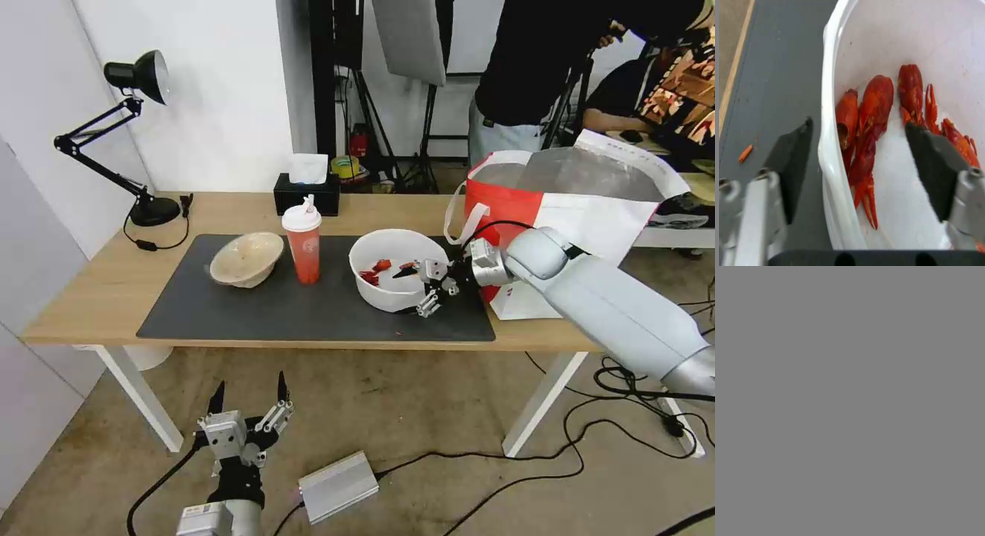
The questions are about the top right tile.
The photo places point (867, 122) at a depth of 6.5 inches.
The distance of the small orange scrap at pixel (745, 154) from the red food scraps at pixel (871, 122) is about 4.1 inches.
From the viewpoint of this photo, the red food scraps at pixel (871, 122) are 6.5 inches away.
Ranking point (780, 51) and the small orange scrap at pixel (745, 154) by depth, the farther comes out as point (780, 51).
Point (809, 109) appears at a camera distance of 6.4 inches.
